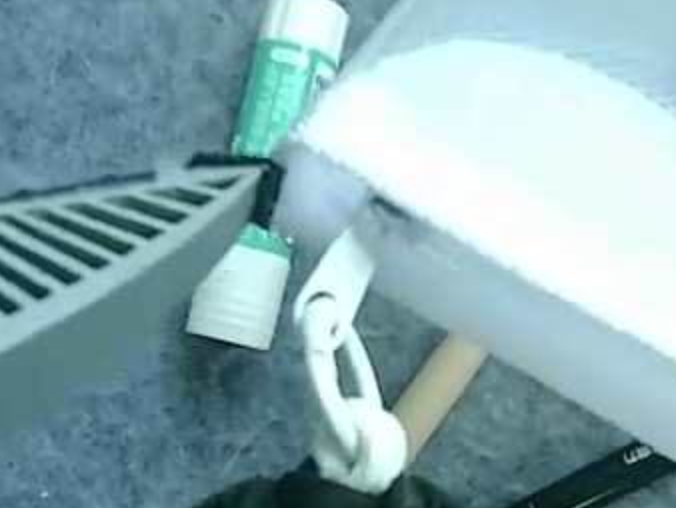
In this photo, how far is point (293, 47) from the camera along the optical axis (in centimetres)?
21.0

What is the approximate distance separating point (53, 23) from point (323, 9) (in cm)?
7.1

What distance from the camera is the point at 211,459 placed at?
213mm

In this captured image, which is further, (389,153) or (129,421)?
(129,421)

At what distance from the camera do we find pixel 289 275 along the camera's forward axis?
218 millimetres

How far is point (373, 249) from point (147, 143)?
0.371 ft

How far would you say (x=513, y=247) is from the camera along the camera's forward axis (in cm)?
11.7

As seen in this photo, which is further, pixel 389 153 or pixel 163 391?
pixel 163 391

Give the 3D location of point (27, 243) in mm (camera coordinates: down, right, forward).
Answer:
(-1, -34, 100)

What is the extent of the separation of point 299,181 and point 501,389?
0.341 ft

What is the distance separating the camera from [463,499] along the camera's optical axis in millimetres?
209

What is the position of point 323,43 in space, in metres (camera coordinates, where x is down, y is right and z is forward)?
(-0.048, -0.003, 0.211)

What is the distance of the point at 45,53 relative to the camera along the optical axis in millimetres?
232

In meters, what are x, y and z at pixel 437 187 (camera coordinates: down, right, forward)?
(-0.009, 0.013, 0.119)

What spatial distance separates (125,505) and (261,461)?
3.4 centimetres

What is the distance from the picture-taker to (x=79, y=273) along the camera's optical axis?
0.318 feet

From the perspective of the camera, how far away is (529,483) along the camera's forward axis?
0.683 feet

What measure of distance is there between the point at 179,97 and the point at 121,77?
0.015 metres

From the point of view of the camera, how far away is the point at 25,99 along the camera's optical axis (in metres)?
0.231
